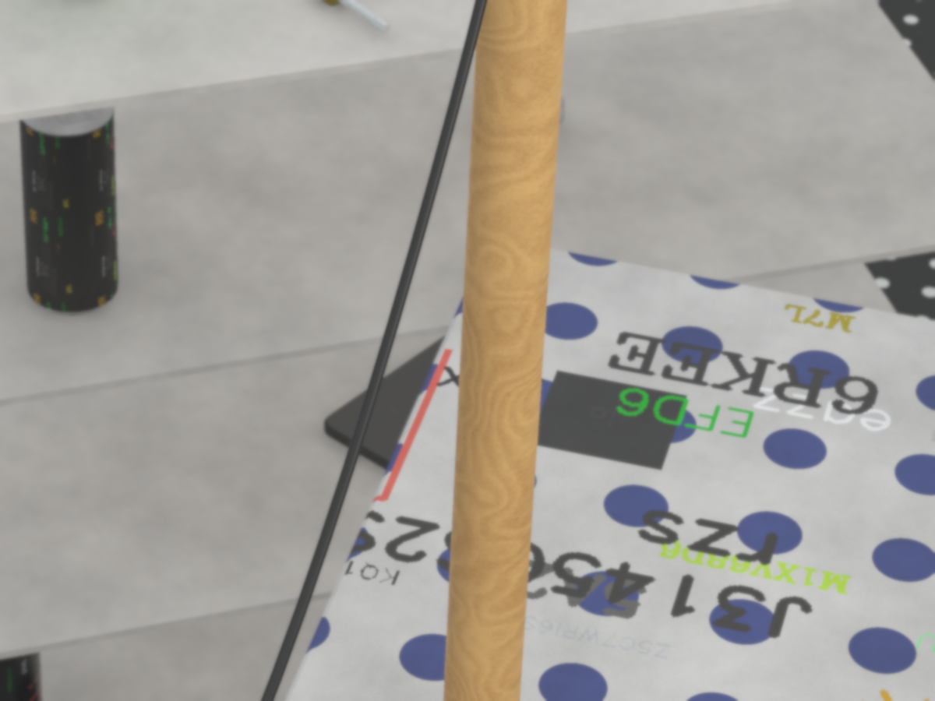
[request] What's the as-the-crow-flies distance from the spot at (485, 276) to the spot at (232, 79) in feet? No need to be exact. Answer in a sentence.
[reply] The Euclidean distance from the spot at (485, 276) to the spot at (232, 79) measures 3 feet.
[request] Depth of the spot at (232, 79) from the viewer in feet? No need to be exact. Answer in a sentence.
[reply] From the viewpoint of this photo, the spot at (232, 79) is 6 feet away.
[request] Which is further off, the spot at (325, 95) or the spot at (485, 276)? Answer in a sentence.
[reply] Between the spot at (325, 95) and the spot at (485, 276), the greater distance from the camera belongs to the spot at (325, 95).
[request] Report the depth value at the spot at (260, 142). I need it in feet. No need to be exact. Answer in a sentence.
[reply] The spot at (260, 142) appears at a camera distance of 7 feet.
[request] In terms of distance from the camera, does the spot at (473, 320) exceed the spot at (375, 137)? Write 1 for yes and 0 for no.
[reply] 0
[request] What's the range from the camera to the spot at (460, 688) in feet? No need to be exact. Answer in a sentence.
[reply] The distance between the camera and the spot at (460, 688) comes out to 4 feet.
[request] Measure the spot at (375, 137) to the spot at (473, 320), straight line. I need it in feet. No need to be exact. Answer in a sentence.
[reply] The distance from the spot at (375, 137) to the spot at (473, 320) is 4 feet.
